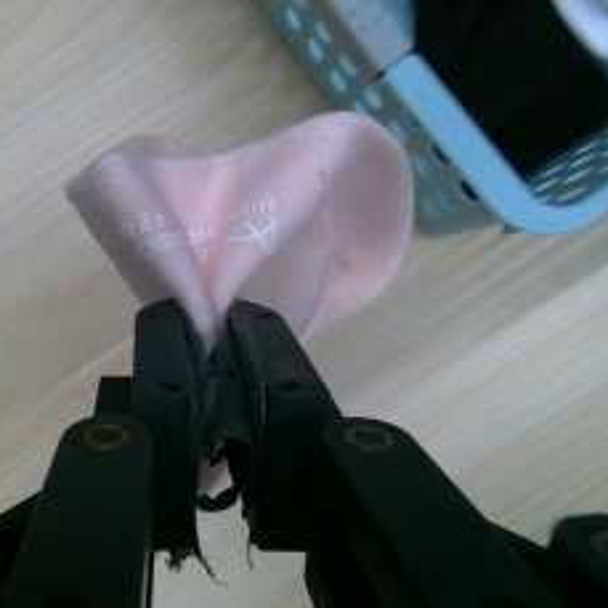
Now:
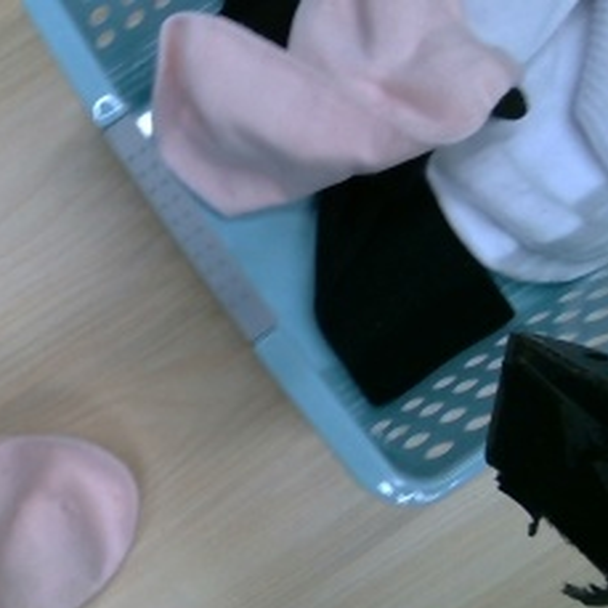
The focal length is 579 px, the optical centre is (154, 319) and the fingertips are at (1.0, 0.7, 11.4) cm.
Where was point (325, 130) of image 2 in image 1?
out of view
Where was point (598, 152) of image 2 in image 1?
out of view
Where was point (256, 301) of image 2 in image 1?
[388, 25]
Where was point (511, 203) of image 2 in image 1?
out of view
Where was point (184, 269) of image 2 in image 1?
[275, 71]
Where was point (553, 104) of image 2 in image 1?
out of view
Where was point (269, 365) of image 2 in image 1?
[402, 93]
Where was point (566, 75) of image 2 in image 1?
out of view
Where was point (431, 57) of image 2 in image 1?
out of view
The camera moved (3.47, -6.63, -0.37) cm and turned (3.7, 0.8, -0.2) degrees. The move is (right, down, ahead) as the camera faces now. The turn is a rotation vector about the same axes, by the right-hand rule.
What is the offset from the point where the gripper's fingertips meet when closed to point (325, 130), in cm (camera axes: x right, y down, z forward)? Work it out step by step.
In image 1: out of view, so can't triangulate
Depth by eye ~ 20.6 cm
Right of the camera = (x - centre x) * depth / focal length = (325 - 154) * 20.6 / 579 = 6.1 cm
Down from the camera = (y - centre y) * depth / focal length = (130 - 319) * 20.6 / 579 = -6.7 cm
Offset = (right, down, depth) - fingertips = (6.1, -6.7, 20.6) - (1.0, 0.7, 11.4) = (5.1, -7.4, 9.2) cm
Between the fingers? no
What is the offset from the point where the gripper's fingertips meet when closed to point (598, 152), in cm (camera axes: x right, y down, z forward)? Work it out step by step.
In image 1: out of view, so can't triangulate
Depth by eye ~ 23.9 cm
Right of the camera ~ 18.6 cm
Down from the camera ~ -7.0 cm
Offset = (right, down, depth) - fingertips = (18.6, -7.0, 23.9) - (1.0, 0.7, 11.4) = (17.6, -7.7, 12.5) cm
Between the fingers? no
